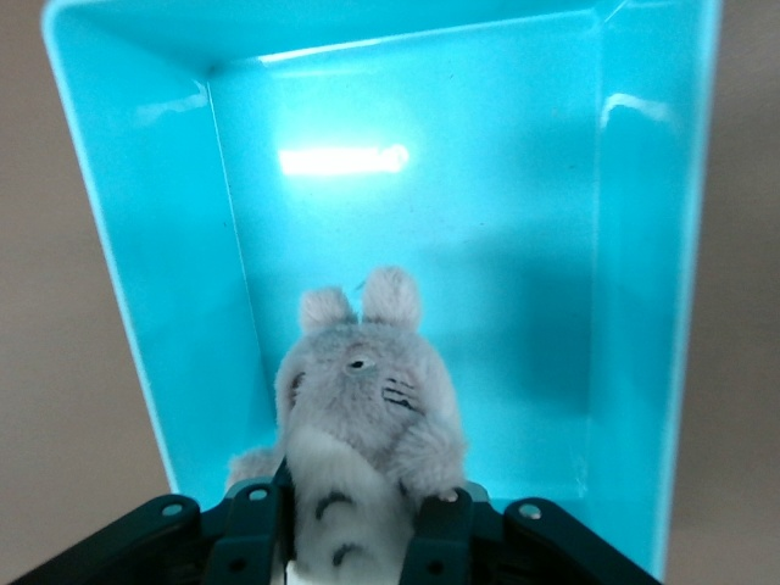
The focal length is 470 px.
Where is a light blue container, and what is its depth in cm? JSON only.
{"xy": [146, 269], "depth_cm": 23.0}
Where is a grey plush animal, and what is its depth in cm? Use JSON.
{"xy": [367, 402], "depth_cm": 12.6}
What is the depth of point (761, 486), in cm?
29.9
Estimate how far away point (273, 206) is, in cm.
29.3
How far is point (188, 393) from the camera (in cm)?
25.9
